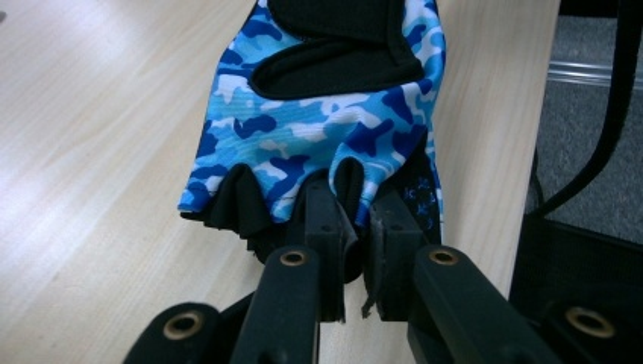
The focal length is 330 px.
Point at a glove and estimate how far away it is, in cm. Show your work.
Position in the image: (329, 75)
Edges: (205, 119), (429, 119)
Span in pixels = 429 - 205 = 224 px
Real span ≈ 6.6 cm
Depth = focal length * real span / span in pixels = 330 * 6.6 / 224 = 9.7 cm
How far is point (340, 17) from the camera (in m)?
0.104
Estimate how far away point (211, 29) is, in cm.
26.0
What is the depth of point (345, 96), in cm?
8.8
